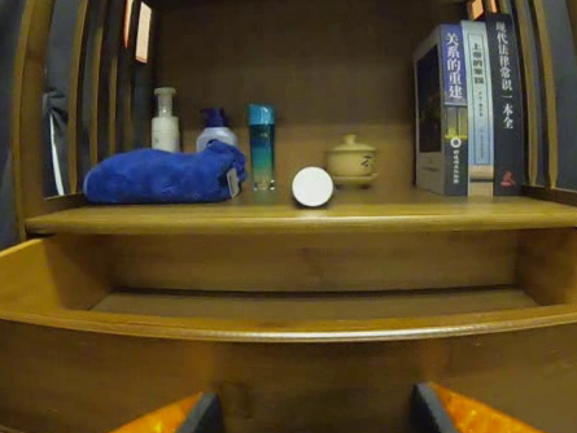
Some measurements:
the folded blue towel at column 165, row 176 depth estimate: 0.481 m
the teal bottle at column 259, row 147 distance from lens: 0.667 m
range offset the white bottle at column 165, row 121 behind the wooden drawer at column 306, row 367: 0.532 m
the folded blue towel at column 165, row 176 ↔ the teal bottle at column 259, row 147 distance: 0.223 m
range to the small lidded jar at column 352, row 160: 0.641 m
the spot at column 396, row 114 camera distance: 0.697 m
depth at the spot at column 450, row 113: 0.491 m
camera range to the spot at column 223, row 39: 0.706 m
